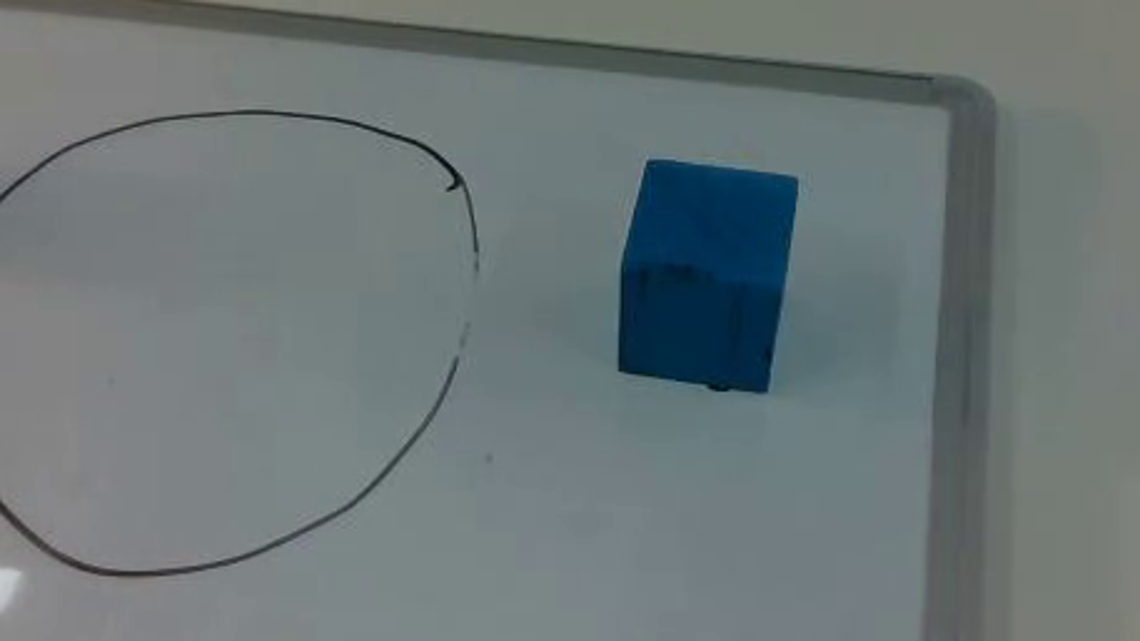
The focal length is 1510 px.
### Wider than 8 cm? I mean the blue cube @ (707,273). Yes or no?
No

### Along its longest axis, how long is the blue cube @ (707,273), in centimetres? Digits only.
7.0

